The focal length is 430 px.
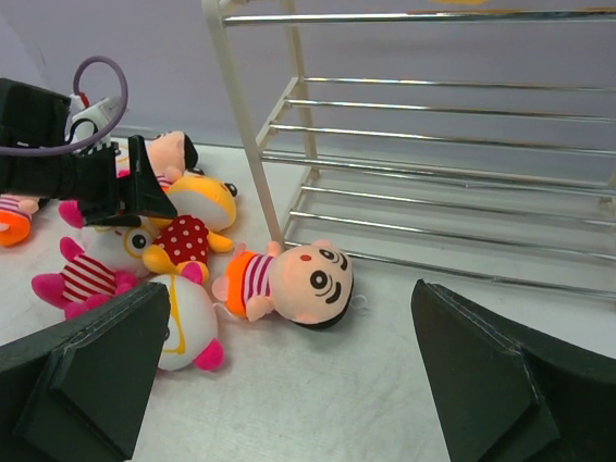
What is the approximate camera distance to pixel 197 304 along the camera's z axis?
0.534 metres

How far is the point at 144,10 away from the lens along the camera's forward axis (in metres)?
0.707

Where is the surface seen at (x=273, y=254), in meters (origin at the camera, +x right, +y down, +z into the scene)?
(-0.047, 0.032, 0.579)

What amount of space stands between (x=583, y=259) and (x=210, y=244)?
517 millimetres

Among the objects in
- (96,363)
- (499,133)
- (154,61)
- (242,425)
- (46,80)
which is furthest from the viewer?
(46,80)

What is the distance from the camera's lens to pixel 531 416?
7.4cm

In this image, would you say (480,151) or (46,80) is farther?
(46,80)

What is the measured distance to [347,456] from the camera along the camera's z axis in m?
0.460

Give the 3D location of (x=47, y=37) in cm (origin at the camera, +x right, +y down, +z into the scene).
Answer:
(-51.7, -38.4, 82.0)

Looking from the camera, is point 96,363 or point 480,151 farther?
point 480,151

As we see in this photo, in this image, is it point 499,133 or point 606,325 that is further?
point 499,133

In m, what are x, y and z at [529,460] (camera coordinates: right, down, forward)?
(0.038, 0.040, 0.075)

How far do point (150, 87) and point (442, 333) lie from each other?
86.5 centimetres

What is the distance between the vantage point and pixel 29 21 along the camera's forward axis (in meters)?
0.801

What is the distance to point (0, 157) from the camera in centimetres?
38.7

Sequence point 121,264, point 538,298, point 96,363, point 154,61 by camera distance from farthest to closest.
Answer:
point 154,61, point 121,264, point 538,298, point 96,363

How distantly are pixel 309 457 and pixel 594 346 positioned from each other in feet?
1.149

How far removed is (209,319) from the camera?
1.763 feet

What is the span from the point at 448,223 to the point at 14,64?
895mm

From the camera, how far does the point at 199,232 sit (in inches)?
24.77

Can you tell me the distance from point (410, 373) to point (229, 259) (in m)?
0.309

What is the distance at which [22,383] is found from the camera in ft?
0.225

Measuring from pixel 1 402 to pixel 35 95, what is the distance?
45.9 centimetres
